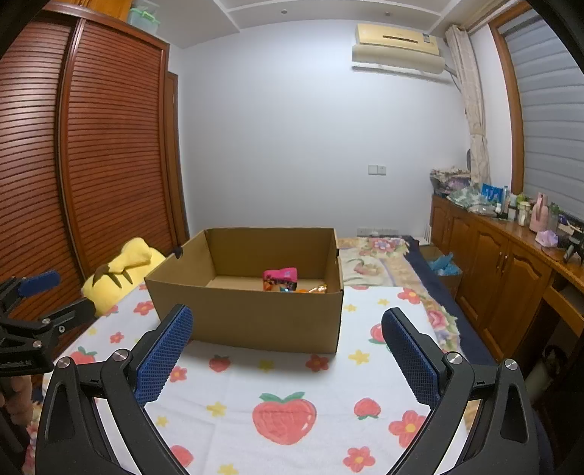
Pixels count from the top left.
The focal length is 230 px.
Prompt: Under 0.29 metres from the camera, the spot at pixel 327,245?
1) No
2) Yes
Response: 1)

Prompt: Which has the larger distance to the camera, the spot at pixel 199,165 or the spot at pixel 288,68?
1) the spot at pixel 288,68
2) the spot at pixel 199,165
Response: 2)

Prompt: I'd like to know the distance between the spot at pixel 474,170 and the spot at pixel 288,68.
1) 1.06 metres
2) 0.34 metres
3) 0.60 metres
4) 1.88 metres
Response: 4)

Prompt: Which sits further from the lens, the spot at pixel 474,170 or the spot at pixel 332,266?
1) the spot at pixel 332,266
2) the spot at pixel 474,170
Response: 2)

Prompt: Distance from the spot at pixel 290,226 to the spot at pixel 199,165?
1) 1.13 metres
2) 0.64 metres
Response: 1)

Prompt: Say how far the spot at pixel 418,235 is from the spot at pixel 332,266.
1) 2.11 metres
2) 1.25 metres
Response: 1)

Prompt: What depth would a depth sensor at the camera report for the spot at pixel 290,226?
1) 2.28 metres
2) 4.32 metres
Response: 1)

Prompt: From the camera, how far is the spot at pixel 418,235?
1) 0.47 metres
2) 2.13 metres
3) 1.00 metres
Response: 2)

